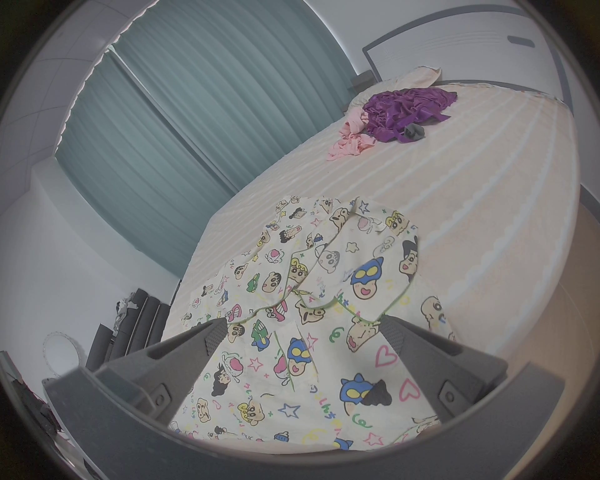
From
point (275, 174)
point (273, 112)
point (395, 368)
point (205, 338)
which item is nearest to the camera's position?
point (205, 338)

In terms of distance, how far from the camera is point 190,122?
109.8 cm

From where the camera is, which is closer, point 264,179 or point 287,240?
point 287,240

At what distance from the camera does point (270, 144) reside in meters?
1.42

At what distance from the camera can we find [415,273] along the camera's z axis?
170mm

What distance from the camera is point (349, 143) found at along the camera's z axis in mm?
508

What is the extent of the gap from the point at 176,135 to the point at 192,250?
141.5 centimetres

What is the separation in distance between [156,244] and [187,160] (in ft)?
4.05

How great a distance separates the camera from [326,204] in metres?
0.37

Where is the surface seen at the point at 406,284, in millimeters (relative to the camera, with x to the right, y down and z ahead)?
(126, 53, 168)

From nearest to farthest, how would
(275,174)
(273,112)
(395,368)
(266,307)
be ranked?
1. (395,368)
2. (266,307)
3. (275,174)
4. (273,112)

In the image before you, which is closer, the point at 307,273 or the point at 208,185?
the point at 307,273

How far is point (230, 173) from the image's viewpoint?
1482mm

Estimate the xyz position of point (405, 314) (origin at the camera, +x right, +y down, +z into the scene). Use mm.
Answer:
(116, 81, 149)

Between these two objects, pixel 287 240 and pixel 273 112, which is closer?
pixel 287 240

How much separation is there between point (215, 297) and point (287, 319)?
27.7cm

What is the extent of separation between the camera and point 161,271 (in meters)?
1.92

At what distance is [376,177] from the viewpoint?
1.125 ft

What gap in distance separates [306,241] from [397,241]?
18.0 centimetres

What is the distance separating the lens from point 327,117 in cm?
139.0

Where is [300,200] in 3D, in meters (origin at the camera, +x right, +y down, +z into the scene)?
(0.003, -0.114, 0.458)

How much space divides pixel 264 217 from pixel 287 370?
47.4 centimetres

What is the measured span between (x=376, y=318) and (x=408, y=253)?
0.09m
